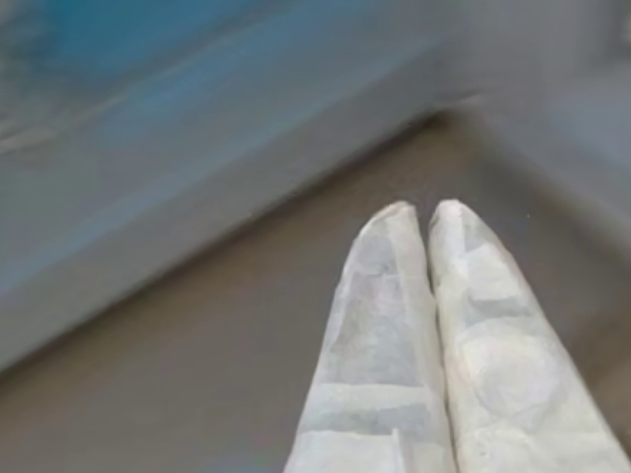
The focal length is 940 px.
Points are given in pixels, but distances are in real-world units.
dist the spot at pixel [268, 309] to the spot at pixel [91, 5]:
7.4 inches.
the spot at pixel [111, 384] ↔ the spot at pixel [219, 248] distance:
3.2 inches.
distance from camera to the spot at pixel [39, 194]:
15.8 inches.
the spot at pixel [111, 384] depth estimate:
15.5 inches.
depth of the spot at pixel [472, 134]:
17.5 inches.
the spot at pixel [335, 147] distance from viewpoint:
16.3 inches.
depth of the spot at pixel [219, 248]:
17.0 inches.
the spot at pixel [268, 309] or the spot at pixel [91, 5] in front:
The spot at pixel [268, 309].
